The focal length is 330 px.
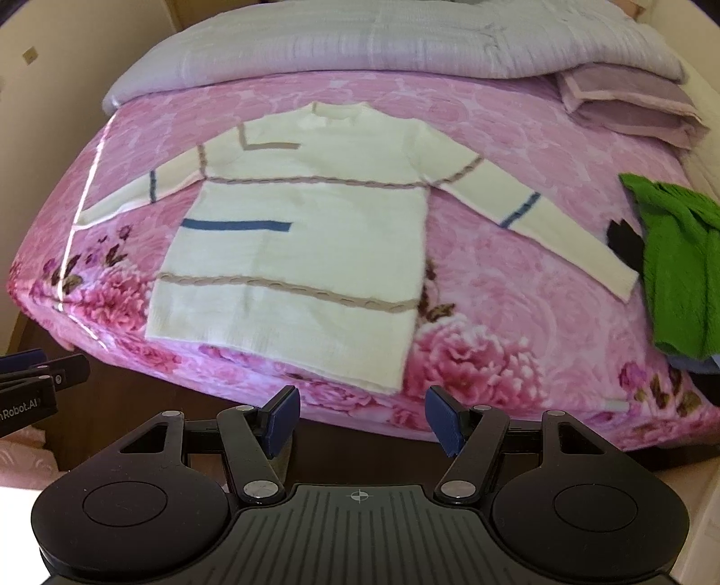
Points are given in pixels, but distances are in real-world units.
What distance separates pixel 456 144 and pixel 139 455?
74.3cm

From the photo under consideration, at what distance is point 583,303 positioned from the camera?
1.499 ft

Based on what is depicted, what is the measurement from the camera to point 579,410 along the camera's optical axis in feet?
1.265

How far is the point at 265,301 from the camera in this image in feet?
1.580

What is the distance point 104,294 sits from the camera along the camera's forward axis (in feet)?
1.711

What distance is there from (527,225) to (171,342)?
2.107 feet

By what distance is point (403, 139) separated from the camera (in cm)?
64.7

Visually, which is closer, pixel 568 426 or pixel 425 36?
pixel 568 426

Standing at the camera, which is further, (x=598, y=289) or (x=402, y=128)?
(x=402, y=128)

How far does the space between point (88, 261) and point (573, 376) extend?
92.9cm

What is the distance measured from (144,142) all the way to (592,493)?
3.496 ft

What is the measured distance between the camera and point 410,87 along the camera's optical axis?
0.738 m

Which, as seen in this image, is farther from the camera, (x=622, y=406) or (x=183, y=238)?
(x=183, y=238)

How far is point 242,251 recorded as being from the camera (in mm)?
526

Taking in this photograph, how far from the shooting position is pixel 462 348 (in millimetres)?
450

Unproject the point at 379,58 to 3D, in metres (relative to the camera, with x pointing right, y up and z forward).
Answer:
(0.083, 0.703, 0.733)

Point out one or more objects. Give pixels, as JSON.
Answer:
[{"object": "green garment", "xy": [675, 266]}]

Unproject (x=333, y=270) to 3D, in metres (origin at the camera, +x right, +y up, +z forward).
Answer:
(-0.024, 0.063, 0.504)
